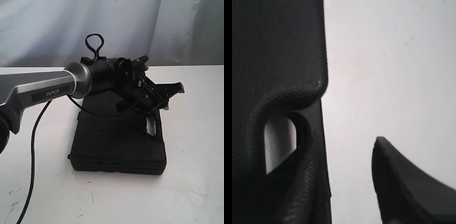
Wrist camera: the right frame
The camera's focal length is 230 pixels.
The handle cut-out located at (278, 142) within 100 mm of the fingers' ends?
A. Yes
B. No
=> A
